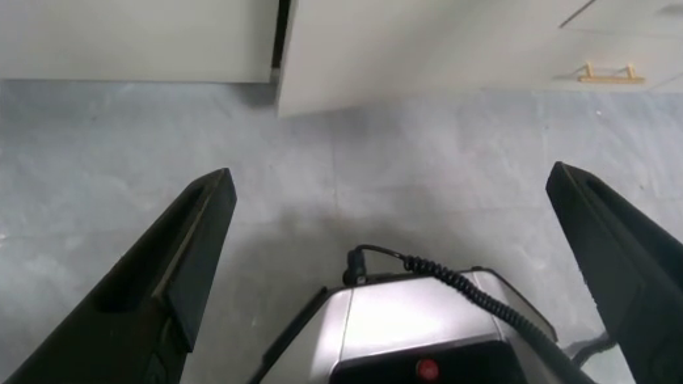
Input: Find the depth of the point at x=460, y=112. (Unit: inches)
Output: 34.2in
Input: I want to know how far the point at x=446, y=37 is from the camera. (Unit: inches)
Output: 22.6in
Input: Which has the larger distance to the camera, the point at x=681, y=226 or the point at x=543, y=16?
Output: the point at x=681, y=226
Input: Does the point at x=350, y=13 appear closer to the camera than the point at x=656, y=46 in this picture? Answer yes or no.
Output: yes
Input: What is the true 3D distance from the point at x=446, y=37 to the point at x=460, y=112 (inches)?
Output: 12.4in
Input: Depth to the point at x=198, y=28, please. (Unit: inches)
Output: 20.1in
